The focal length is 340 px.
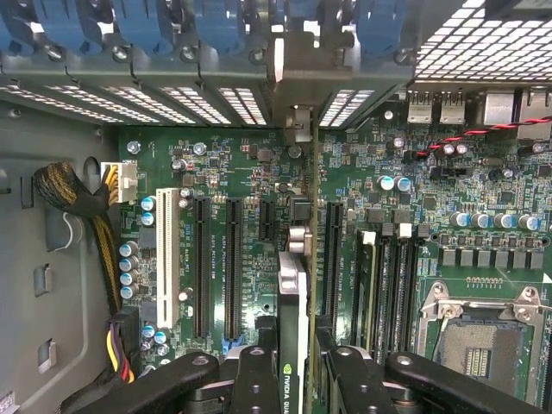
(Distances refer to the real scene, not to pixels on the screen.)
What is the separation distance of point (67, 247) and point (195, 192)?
0.076 metres

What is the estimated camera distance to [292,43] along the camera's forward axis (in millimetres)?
97

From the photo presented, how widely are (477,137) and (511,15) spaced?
141mm

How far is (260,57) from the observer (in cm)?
9.8

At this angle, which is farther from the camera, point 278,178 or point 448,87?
point 278,178

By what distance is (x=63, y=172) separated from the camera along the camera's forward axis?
150 millimetres

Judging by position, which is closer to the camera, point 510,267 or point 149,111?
point 149,111

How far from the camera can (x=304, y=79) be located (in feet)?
0.336

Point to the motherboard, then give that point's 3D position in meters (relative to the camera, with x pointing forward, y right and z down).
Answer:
(388,164), at (0.207, 0.069, -0.029)

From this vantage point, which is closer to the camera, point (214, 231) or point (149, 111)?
point (149, 111)

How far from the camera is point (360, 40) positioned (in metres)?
0.089

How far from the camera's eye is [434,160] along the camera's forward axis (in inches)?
8.04

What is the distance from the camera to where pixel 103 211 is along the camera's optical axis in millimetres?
170

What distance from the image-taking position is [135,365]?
215mm

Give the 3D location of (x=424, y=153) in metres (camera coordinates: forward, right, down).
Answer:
(0.186, 0.082, -0.031)

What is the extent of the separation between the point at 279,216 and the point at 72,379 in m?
0.149

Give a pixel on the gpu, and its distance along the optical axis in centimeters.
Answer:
[293,284], 13.8 centimeters

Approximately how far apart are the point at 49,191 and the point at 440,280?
0.219 metres

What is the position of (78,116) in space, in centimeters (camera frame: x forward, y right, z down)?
(17.1, -10.0, -4.8)
